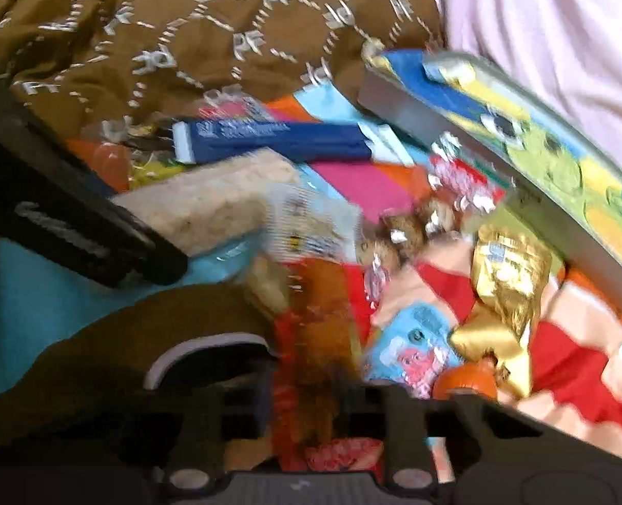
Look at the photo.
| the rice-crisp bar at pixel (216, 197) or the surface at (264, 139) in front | the rice-crisp bar at pixel (216, 197) |
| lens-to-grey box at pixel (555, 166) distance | 13.5 inches |
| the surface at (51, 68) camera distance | 9.1 inches |
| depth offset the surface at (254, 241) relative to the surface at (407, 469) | 6.5 inches |
